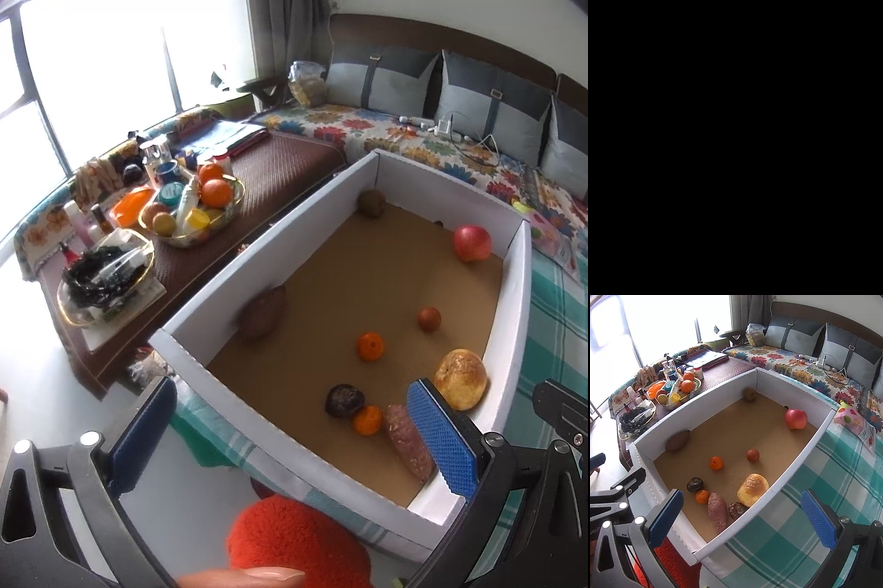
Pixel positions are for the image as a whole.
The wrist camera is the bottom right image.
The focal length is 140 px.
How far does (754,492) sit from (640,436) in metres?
0.303

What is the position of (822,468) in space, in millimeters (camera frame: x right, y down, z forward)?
(230, 69, 316)

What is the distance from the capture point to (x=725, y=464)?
342 mm

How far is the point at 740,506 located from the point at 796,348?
1.341 metres

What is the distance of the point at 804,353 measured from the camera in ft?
3.177

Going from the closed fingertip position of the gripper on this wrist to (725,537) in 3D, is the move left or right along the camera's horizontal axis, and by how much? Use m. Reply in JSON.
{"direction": "left", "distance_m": 0.023}

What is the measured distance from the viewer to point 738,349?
109.2cm

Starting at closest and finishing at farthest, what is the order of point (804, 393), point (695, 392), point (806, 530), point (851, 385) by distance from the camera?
point (806, 530) < point (804, 393) < point (695, 392) < point (851, 385)

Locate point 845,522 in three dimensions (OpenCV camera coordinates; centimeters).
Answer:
(6.6, 4.8, 5.4)

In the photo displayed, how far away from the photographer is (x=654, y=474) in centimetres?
29.9

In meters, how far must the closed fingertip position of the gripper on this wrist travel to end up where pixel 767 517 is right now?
0.192

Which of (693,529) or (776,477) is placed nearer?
(693,529)

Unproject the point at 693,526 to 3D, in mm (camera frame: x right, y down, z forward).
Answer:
(-98, 186, 255)

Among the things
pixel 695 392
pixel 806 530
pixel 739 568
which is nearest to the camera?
pixel 739 568

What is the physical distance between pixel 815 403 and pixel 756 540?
390mm

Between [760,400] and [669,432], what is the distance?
32.2cm

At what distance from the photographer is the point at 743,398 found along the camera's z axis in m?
0.491

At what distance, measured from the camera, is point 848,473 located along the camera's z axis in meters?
0.296

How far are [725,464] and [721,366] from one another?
78.8cm

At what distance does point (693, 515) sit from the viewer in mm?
271

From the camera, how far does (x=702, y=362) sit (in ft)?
2.915

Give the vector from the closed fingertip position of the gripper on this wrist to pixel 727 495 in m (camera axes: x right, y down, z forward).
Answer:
(-0.028, 0.077, 0.168)

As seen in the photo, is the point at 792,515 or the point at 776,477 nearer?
the point at 792,515

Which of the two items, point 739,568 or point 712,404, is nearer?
point 739,568

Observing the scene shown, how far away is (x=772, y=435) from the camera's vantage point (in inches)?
15.23

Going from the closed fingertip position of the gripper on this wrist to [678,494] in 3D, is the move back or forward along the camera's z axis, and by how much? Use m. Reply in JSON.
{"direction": "back", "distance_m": 0.029}

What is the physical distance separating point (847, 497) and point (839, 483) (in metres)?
0.047
